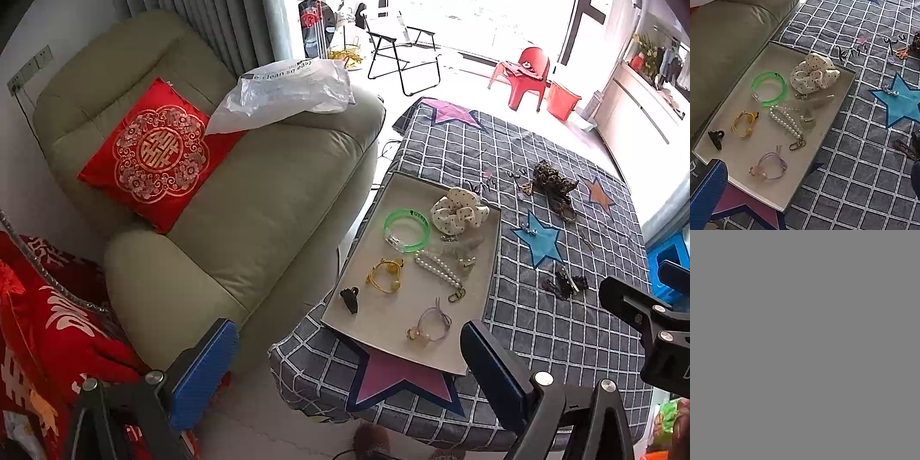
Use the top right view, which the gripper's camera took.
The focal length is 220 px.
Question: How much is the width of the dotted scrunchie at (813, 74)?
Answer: approximately 9.2 cm

